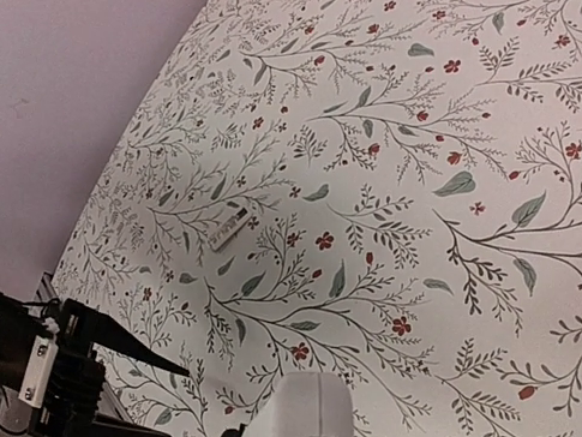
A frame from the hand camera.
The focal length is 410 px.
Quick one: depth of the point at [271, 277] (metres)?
Estimated at 0.372 metres.
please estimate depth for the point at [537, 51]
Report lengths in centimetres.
Its depth is about 29.3 centimetres.
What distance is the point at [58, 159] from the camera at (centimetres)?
Around 71.8 centimetres.
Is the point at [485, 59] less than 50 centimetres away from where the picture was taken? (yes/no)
yes
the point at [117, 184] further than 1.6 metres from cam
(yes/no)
no
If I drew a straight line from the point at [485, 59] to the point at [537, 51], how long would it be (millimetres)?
It's about 49 millimetres.
